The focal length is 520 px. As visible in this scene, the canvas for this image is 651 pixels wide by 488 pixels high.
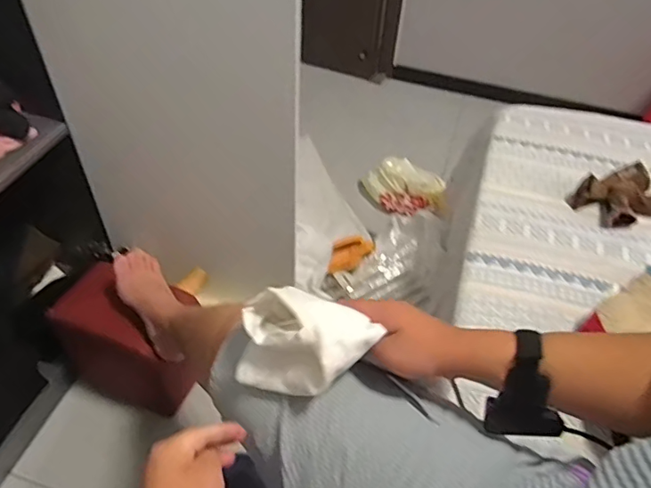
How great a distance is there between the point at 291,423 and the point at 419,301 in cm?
86.4

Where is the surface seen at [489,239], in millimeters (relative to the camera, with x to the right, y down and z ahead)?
(287, -9, 908)

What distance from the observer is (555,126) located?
3.890 feet

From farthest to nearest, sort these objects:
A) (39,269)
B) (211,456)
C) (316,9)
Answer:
(316,9) > (39,269) > (211,456)

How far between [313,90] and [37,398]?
1.798 metres

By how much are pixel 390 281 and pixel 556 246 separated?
541 millimetres

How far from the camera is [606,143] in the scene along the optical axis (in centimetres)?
115.4

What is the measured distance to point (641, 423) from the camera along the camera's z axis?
42.7 centimetres

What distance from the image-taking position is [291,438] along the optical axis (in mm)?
508

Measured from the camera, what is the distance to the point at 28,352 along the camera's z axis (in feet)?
3.771

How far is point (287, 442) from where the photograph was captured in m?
0.509

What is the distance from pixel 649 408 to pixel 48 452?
3.681 feet

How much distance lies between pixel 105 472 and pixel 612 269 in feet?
3.411

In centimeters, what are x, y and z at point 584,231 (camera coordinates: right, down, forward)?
(47.5, -2.2, 94.6)

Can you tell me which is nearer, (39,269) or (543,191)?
(543,191)

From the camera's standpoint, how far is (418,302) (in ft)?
4.394

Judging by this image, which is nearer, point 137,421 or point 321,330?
point 321,330

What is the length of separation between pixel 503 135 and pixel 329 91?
4.909ft

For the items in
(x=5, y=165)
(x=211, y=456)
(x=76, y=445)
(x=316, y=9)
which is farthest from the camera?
(x=316, y=9)

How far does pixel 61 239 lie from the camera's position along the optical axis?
1.249 m

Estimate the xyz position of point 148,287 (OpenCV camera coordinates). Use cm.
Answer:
(-31.8, 7.8, 95.3)

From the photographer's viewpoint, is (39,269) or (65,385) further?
(39,269)

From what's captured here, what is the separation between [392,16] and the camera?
228.5cm
